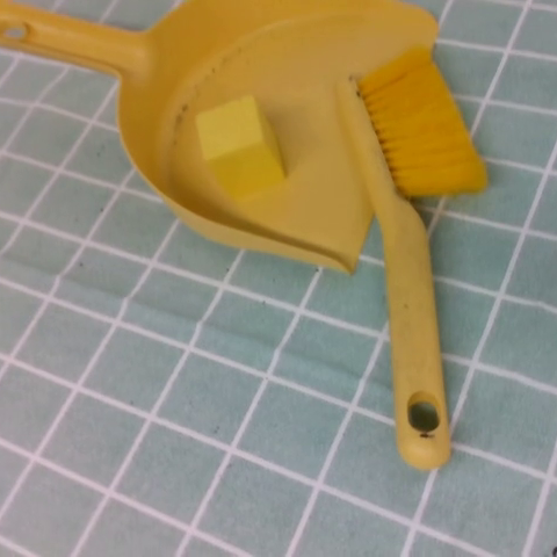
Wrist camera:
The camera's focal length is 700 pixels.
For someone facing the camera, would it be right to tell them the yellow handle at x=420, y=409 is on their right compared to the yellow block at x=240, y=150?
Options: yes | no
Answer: no
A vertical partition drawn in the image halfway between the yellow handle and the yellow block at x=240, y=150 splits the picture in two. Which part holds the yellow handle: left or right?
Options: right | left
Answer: right
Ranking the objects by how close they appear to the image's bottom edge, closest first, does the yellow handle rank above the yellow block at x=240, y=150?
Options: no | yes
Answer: yes
